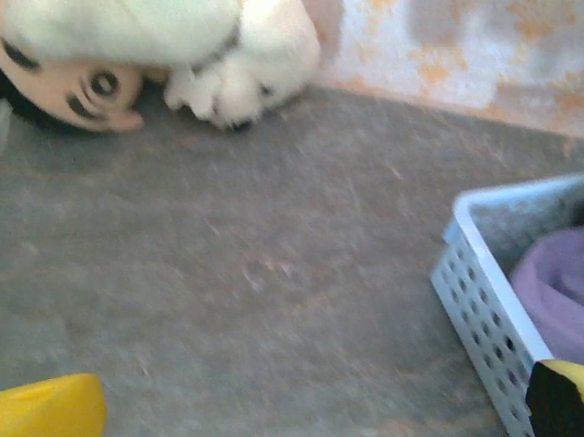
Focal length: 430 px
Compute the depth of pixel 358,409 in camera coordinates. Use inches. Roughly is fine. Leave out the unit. 10
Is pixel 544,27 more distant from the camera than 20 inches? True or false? False.
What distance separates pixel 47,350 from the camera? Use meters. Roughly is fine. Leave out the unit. 0.26
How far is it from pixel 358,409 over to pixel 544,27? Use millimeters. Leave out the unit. 360
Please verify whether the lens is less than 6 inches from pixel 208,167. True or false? False.
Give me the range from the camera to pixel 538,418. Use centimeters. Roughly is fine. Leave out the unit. 9
